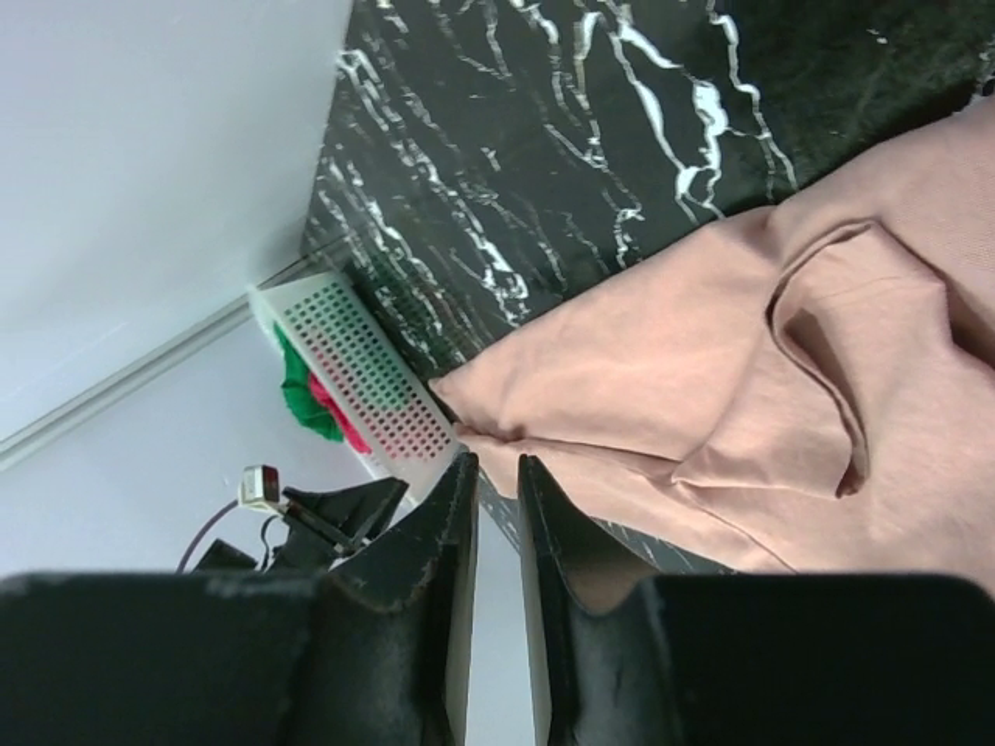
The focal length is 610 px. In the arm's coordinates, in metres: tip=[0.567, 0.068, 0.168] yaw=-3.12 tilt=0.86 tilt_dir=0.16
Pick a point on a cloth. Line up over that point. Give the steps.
Cloth: pixel (768, 400)
Where the gripper would land: (817, 204)
Gap right in the image: about 0.020 m (measured in the arm's xy plane; from this camera angle, the point appears left of the landing spot)
Gap up in the image: about -0.112 m
Image right, in the arm's axes = (cos(yaw), sin(yaw)) = (cos(-3.12), sin(-3.12)) = (-1.000, -0.022)
Image up, in the arm's axes = (-sin(yaw), cos(yaw)) = (0.022, -1.000)
Move = gap right * image right + gap up * image up = 0.020 * (-1.000, -0.022) + (-0.112) * (0.022, -1.000) = (-0.022, 0.112) m
Goal = tip + move = (0.567, 0.068) + (-0.022, 0.112) = (0.545, 0.180) m
Length of the move = sqrt((-0.022)^2 + 0.112^2) = 0.114 m
Lined up already (within 0.02 m)? 0.114 >= 0.02, so no
